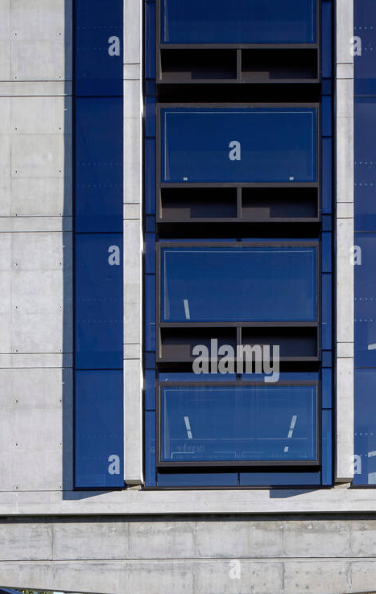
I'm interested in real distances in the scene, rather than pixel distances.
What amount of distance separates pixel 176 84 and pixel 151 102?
34.8 inches

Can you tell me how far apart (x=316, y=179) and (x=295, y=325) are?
13.0 ft

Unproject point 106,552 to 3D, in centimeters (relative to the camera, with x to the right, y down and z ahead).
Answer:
(-217, 674, 2147)

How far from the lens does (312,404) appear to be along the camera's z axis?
21.3m

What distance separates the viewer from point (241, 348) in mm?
21485

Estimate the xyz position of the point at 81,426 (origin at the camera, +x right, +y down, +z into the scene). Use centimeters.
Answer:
(-279, 339, 2169)

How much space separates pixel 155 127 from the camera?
76.0 ft

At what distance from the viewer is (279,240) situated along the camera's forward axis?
22260 millimetres

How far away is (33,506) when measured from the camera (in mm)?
21354

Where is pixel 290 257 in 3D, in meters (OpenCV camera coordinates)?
(2.71, -1.02, 22.12)

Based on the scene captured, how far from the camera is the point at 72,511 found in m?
21.4

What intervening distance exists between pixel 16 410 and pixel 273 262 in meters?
7.80

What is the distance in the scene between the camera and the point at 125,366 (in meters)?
21.8

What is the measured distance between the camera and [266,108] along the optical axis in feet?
74.9

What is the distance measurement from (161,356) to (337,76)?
884cm

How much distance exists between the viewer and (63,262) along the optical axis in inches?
886

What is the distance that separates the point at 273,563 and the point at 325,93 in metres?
12.7

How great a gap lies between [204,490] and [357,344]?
5.55m
